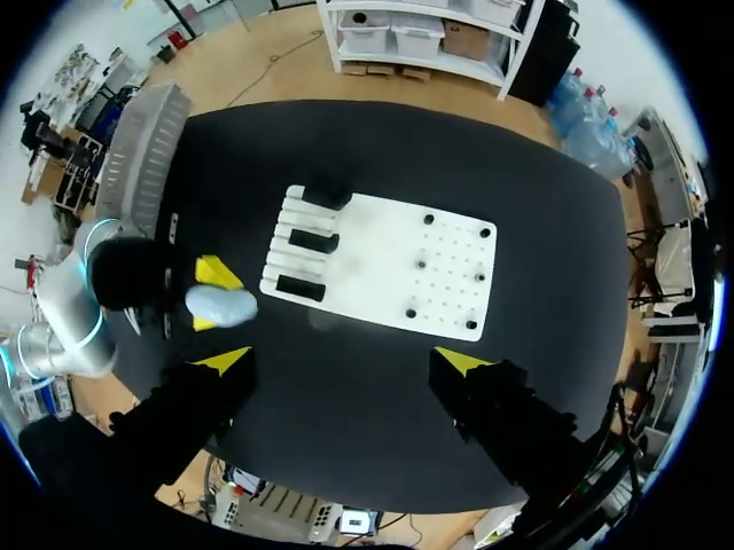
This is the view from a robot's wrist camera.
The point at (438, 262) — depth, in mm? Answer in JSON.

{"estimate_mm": 289}

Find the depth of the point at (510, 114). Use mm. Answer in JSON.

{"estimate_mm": 1082}

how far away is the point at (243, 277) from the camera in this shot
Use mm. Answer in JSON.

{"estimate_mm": 323}

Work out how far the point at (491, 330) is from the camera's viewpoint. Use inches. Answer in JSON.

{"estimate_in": 10.8}

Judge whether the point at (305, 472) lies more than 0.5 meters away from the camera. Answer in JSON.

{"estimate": false}

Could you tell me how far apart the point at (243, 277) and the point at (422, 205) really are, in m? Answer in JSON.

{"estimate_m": 0.267}

